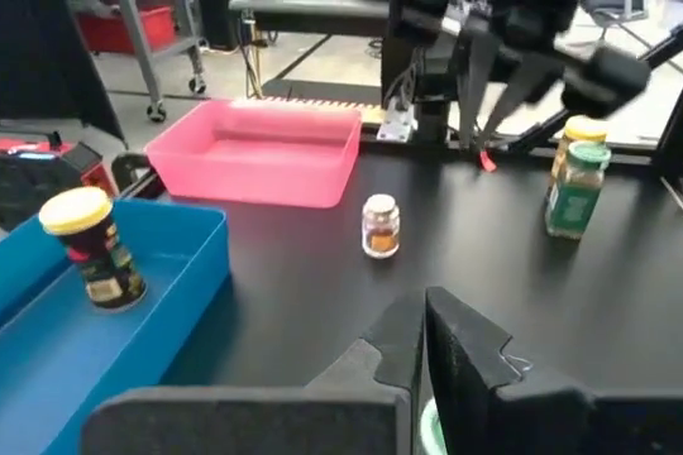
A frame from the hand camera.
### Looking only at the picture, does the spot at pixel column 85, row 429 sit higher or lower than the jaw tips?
lower

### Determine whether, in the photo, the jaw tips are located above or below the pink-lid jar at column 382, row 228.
below

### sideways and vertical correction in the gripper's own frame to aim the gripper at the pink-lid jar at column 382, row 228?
16 mm to the left, 92 mm down

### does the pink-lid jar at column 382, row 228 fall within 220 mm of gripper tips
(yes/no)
no

